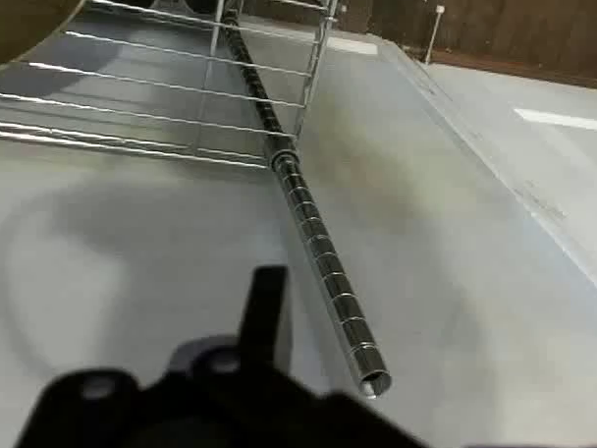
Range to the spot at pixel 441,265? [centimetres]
64.8 cm

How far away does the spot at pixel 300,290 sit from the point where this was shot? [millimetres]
553 mm

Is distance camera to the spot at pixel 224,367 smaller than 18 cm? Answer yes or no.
yes

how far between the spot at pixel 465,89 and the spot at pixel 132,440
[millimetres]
1220 mm

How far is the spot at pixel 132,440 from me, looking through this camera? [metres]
0.105 m

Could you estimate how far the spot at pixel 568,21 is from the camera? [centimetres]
143.8 cm

